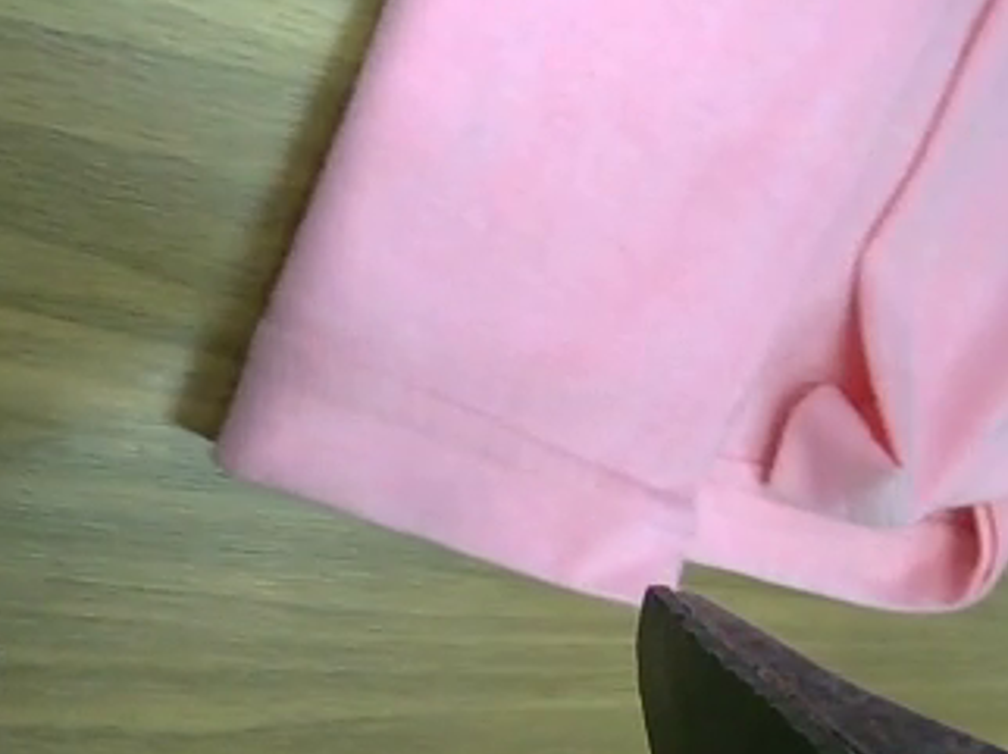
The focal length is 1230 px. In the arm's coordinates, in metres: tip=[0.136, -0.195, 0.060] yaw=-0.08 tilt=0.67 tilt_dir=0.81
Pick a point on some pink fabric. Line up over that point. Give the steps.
Pink fabric: pixel (840, 86)
Going straight down, the gripper lands at: (168, 481)
Error right in the image ≈ 0.128 m
Error up in the image ≈ 0.055 m
Image right, in the arm's axes = (cos(yaw), sin(yaw)) = (cos(-0.08), sin(-0.08)) = (0.997, -0.080)
Image up, in the arm's axes = (-sin(yaw), cos(yaw)) = (0.080, 0.997)
Move = error right × image right + error up × image up = 0.128 × (0.997, -0.080) + 0.055 × (0.080, 0.997) = (0.132, 0.045) m
New position = tip + move = (0.136, -0.195) + (0.132, 0.045) = (0.268, -0.150) m
Distance to move = √(0.132² + 0.045²) = 0.139 m
Already lined up (within 0.02 m)? 0.139 ≥ 0.02, so no
